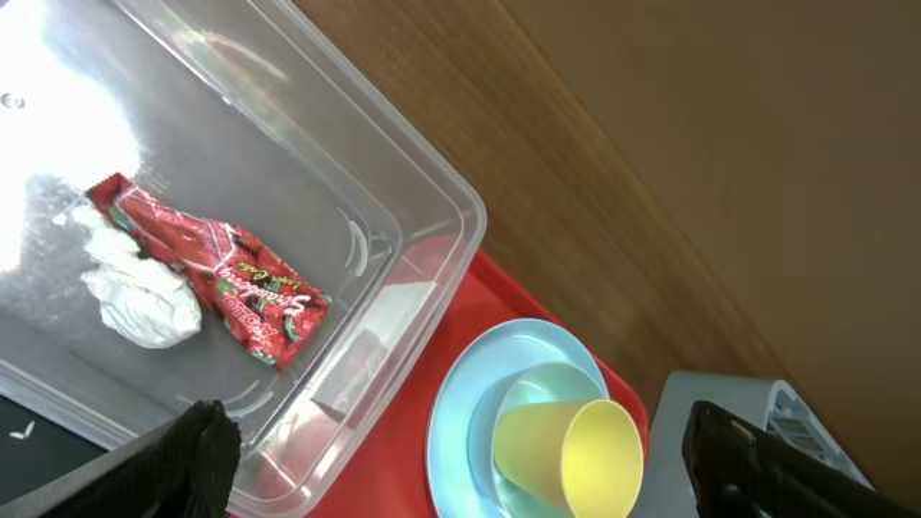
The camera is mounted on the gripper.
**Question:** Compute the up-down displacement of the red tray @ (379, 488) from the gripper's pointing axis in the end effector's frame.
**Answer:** 0.195 meters down

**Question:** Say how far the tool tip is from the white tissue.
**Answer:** About 0.199 meters

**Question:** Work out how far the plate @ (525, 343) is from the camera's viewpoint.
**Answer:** About 0.385 meters

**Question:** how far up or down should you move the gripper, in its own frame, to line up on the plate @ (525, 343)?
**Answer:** 0.158 meters down

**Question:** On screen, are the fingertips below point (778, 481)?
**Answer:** No

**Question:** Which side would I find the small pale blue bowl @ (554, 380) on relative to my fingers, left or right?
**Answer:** Right

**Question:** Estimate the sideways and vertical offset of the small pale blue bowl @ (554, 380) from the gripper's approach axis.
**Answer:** 0.070 meters right and 0.163 meters down

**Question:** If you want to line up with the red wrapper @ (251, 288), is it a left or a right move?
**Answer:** Left

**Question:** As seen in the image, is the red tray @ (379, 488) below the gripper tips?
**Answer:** Yes

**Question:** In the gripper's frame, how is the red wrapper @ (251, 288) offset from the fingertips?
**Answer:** 0.121 meters left, 0.061 meters down and 0.164 meters forward

